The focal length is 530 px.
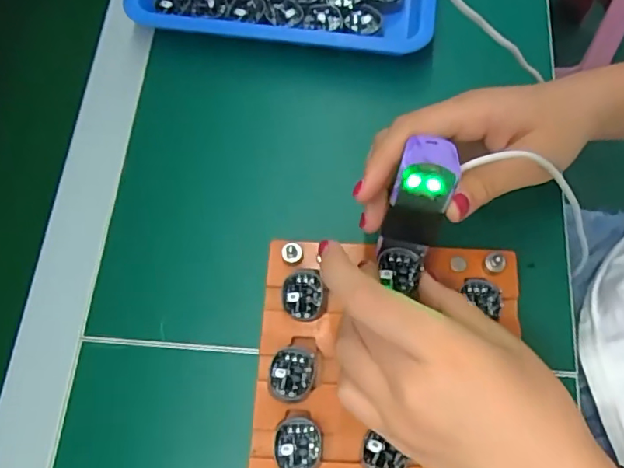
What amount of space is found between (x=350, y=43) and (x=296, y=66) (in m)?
0.041

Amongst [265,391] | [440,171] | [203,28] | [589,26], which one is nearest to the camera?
[440,171]

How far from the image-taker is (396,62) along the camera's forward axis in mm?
374

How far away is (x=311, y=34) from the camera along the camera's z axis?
36.3cm

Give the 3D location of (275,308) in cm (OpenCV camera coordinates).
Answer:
(-2.1, 4.4, 31.1)

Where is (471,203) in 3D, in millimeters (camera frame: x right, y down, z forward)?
(77, -15, 252)

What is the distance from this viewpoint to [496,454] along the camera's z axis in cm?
20.0

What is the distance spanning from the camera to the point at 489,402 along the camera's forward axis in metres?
0.198

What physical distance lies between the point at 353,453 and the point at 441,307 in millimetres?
98

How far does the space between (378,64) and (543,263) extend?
7.05 inches

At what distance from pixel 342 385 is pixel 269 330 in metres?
0.081

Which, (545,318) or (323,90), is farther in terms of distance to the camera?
(323,90)

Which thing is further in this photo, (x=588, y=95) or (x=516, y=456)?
(x=588, y=95)

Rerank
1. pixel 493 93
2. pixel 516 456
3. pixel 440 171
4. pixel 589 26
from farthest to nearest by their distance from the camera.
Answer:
pixel 589 26 > pixel 493 93 > pixel 440 171 > pixel 516 456

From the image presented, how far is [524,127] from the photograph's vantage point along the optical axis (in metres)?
0.253

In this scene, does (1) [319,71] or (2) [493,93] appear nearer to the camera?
(2) [493,93]

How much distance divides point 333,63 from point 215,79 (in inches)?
3.30

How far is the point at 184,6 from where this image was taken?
388 mm

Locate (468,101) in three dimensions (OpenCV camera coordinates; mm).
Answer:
(76, -64, 253)

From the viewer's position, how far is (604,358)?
33.5 cm

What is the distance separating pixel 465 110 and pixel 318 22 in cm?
17.5

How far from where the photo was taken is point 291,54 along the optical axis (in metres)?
0.371

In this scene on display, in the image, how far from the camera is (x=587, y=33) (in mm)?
1257
